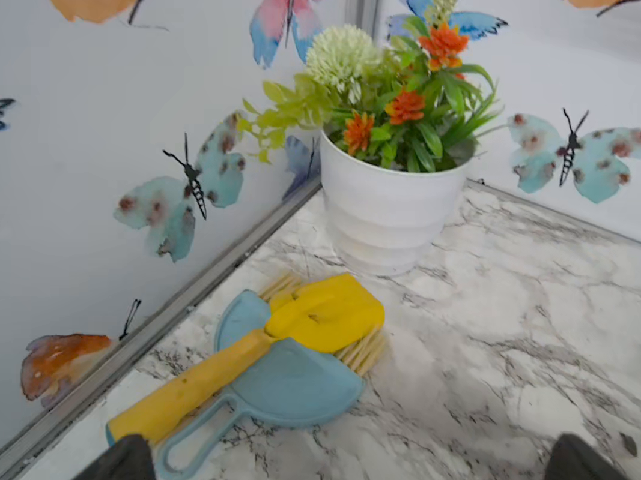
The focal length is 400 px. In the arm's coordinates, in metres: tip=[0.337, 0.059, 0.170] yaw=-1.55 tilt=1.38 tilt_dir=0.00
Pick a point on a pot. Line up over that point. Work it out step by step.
Pot: at (384, 216)
Spot straight below the gripper: below the picture
Offset right in the picture ≈ 0.041 m
Offset up in the picture ≈ 0.201 m
Picture right, in the arm's axes = (cos(yaw), sin(yaw)) = (cos(-1.55), sin(-1.55)) = (0.021, -1.000)
Picture up, in the arm's axes = (-sin(yaw), cos(yaw)) = (1.000, 0.021)
Move = offset right * picture right + offset up * picture up = 0.041 * (0.021, -1.000) + 0.201 * (1.000, 0.021) = (0.202, -0.037) m
New position = tip + move = (0.337, 0.059) + (0.202, -0.037) = (0.539, 0.022) m
Length of the move = sqrt(0.202^2 + (-0.037)^2) = 0.205 m
Lined up already (within 0.02 m)? 0.205 >= 0.02, so no
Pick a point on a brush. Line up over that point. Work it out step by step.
Brush: at (312, 319)
Spot straight below the gripper: below the picture
Offset right in the picture ≈ -0.006 m
Offset up in the picture ≈ 0.149 m
Picture right, in the arm's axes = (cos(yaw), sin(yaw)) = (cos(-1.55), sin(-1.55)) = (0.021, -1.000)
Picture up, in the arm's axes = (-sin(yaw), cos(yaw)) = (1.000, 0.021)
Move = offset right * picture right + offset up * picture up = -0.006 * (0.021, -1.000) + 0.149 * (1.000, 0.021) = (0.149, 0.009) m
New position = tip + move = (0.337, 0.059) + (0.149, 0.009) = (0.486, 0.068) m
Length of the move = sqrt(0.149^2 + 0.009^2) = 0.149 m
Lined up already (within 0.02 m)? 0.149 >= 0.02, so no
